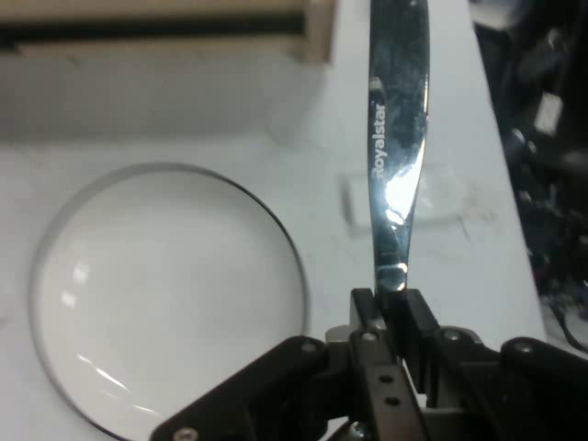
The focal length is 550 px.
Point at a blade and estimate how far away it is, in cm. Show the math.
Position in the image: (397, 137)
Edge pixels: (368, 145), (424, 145)
Apparent size = 424 - 368 = 56 px
Physical size: about 1.7 cm
Depth = focal length * physical size / apparent size = 550 * 1.7 / 56 = 16.7 cm
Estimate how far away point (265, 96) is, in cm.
38.7
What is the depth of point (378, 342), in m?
0.134
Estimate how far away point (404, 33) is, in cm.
16.9
